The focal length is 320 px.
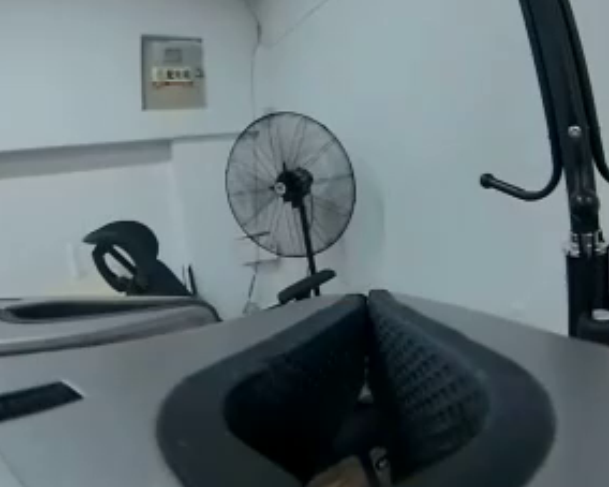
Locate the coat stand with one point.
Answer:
(537,9)

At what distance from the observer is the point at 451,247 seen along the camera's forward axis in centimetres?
154.7

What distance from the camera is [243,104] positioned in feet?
8.612

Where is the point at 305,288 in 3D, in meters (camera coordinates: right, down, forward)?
(0.003, 0.191, 1.445)

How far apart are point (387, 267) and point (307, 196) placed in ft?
2.069

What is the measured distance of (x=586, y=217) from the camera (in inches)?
11.63

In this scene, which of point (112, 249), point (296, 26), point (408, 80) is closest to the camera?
point (112, 249)

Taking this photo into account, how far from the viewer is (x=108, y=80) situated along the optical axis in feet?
6.788

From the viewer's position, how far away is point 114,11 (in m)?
1.961

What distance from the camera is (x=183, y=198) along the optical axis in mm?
2553

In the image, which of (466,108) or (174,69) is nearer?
(466,108)

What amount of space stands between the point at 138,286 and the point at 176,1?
2.549 m

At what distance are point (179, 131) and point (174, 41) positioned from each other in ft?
2.457

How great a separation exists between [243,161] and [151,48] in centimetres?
129.5

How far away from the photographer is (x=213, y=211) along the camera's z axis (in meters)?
2.678

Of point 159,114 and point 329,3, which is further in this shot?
point 159,114

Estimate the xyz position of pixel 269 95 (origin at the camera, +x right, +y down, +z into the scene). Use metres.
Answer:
(-0.325, -1.199, 2.528)

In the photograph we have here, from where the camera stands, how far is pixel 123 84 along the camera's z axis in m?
2.126
